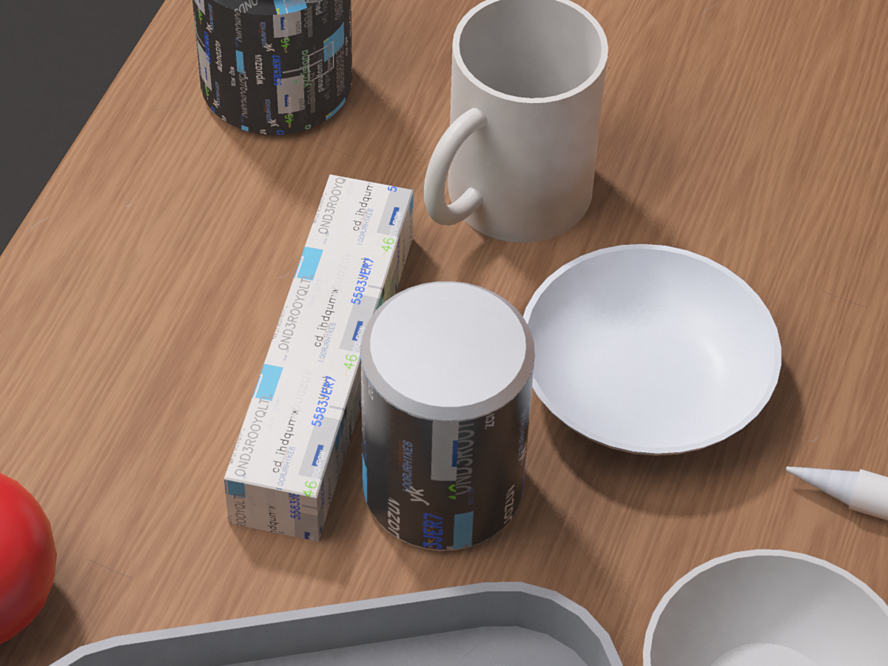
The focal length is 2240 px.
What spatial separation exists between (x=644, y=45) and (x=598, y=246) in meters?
0.145

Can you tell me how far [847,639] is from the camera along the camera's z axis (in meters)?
0.972

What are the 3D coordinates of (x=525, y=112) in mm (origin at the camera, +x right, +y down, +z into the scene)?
(38, -104, 1050)

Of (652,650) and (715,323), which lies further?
(715,323)

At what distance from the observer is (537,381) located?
1.045 metres

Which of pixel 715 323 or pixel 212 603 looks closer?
pixel 212 603

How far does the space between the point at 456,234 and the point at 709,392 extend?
6.13 inches

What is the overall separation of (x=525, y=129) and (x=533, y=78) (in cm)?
8.1

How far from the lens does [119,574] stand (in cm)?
100.3

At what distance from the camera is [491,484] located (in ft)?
3.207

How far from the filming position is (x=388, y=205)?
3.574 ft

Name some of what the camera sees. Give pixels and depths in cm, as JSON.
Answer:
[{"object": "box", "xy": [318, 360], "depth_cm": 103.1}, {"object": "mug", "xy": [516, 140], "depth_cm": 106.6}]

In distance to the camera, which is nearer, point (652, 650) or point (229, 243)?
point (652, 650)

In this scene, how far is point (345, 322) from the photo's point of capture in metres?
1.045

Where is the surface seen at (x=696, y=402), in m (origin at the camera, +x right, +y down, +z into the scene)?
(0.120, 0.033, 1.062)

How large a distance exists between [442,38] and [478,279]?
168 mm

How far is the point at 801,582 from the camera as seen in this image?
0.977 metres

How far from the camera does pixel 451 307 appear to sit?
96.0 centimetres
